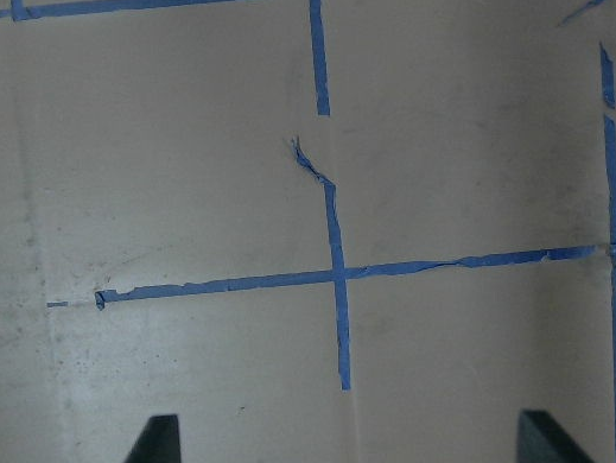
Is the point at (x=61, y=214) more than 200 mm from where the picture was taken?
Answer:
Yep
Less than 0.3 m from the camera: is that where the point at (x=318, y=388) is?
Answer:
Nope
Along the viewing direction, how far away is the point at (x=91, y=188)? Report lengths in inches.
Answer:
18.0 in
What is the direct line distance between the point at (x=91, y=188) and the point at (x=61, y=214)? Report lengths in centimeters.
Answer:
3.4 cm
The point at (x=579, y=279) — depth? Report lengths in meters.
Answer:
0.471 m
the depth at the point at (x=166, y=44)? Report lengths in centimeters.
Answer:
44.6 cm
